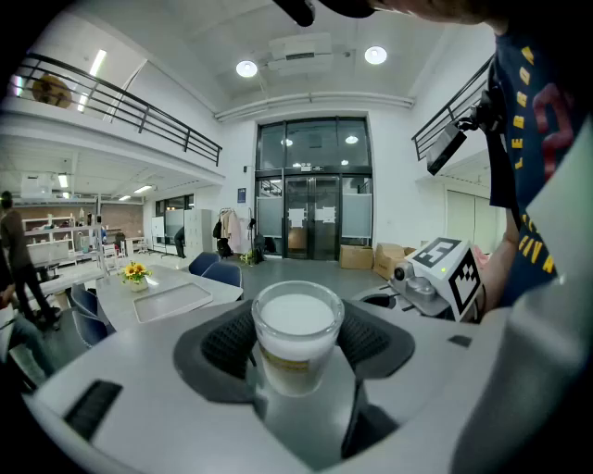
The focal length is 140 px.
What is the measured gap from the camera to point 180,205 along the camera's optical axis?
4939mm

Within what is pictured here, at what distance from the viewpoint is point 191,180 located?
143.76 inches

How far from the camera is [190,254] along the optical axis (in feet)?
13.35

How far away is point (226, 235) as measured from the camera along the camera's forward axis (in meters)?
3.69

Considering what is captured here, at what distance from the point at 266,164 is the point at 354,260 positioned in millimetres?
3936

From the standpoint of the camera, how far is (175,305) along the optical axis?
0.53m

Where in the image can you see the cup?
(296,323)

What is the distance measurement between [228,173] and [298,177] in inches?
90.86

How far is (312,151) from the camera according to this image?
393.1 cm

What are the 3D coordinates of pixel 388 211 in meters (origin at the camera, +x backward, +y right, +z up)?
(-3.364, 2.498, 0.619)

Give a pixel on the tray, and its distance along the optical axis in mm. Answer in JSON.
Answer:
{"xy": [171, 300], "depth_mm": 554}

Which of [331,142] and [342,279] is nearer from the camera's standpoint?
[342,279]

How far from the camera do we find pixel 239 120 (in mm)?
3880

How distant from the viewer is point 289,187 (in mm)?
4103

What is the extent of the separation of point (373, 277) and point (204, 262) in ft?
10.54

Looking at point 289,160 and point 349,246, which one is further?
point 289,160

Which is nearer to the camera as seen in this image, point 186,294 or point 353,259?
point 186,294

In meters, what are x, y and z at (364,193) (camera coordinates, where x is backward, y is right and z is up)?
(-3.824, 2.026, 1.230)

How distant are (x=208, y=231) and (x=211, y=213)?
25.20 inches
